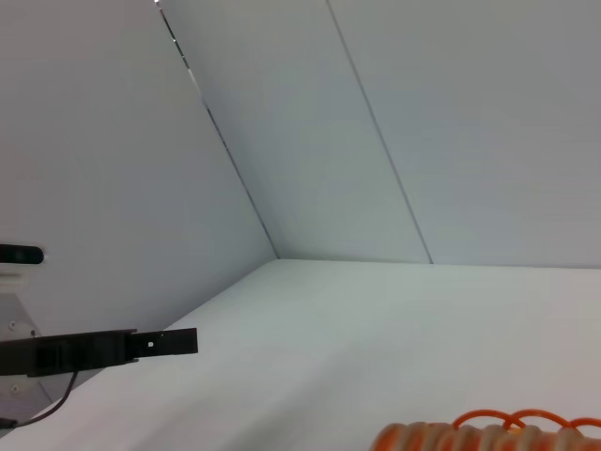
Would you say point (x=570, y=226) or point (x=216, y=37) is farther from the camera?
Point (x=216, y=37)

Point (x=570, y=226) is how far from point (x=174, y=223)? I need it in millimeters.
640 millimeters

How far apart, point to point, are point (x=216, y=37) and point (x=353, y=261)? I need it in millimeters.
392 millimeters

